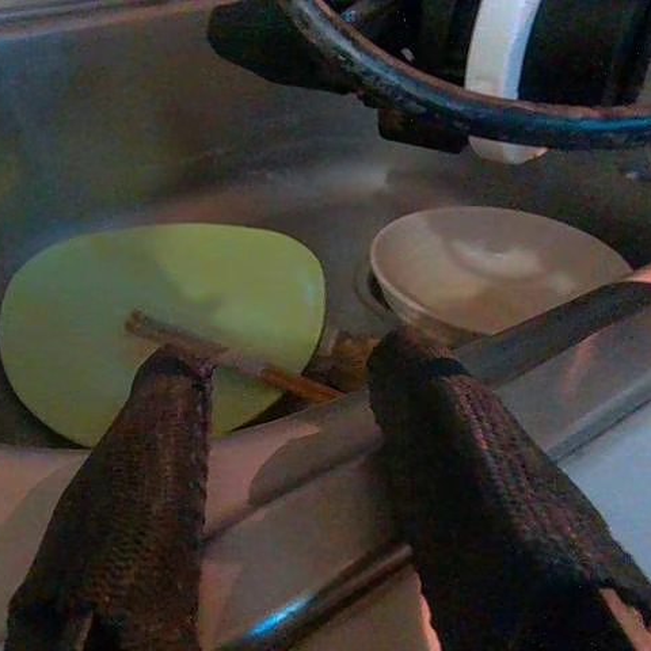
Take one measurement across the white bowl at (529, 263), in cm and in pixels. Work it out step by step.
Real span ≈ 16.3 cm
Edges: (377, 280), (618, 254)
Apparent span = √((618 − 377)² + (280 − 254)²) = 242 px
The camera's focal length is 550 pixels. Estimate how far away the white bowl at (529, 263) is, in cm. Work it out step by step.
Depth = focal length × real span ÷ apparent span = 550 × 16.3 ÷ 242 = 37.0 cm
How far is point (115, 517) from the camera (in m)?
0.062
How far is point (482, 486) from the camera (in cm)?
6.4
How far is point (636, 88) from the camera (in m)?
0.127
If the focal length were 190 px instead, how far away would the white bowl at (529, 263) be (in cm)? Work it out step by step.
Depth = focal length × real span ÷ apparent span = 190 × 16.3 ÷ 242 = 12.8 cm
